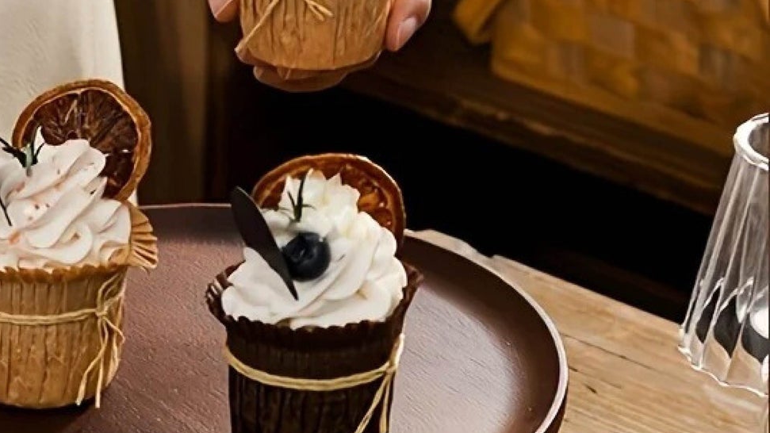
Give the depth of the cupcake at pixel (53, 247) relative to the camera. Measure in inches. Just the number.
41.6
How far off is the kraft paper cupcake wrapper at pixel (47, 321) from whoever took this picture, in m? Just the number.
1.060
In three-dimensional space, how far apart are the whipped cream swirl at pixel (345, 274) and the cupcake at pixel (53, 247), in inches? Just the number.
4.6
